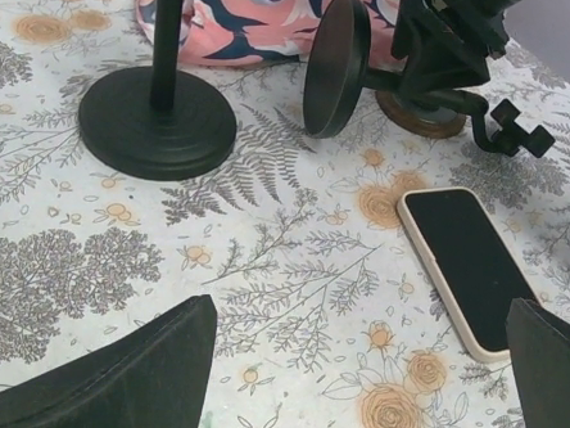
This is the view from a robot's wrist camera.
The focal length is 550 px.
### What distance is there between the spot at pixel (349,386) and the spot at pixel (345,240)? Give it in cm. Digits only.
11.4

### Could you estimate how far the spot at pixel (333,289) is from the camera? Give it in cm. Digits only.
37.7

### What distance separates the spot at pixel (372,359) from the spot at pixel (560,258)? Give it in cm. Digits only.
20.7

